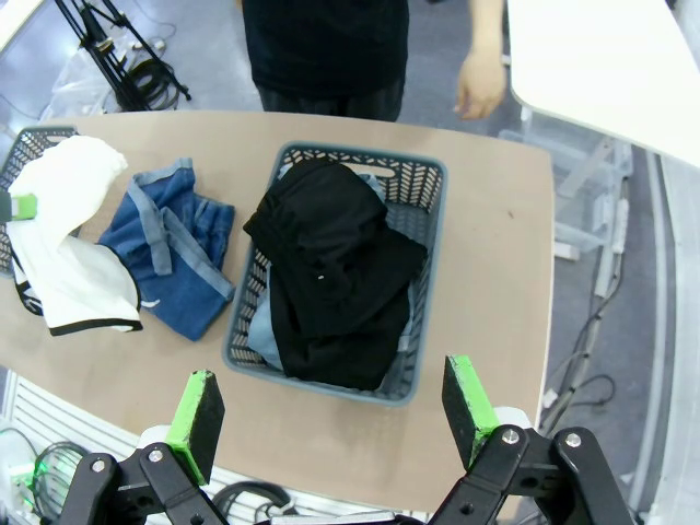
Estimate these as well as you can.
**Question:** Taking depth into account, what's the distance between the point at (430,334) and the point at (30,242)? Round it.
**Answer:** They're about 0.50 metres apart.

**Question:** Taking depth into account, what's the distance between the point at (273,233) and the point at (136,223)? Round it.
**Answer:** They're about 0.27 metres apart.

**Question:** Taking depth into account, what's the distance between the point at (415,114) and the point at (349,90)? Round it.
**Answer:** They're about 1.03 metres apart.

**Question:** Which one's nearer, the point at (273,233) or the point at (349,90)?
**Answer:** The point at (273,233) is closest.

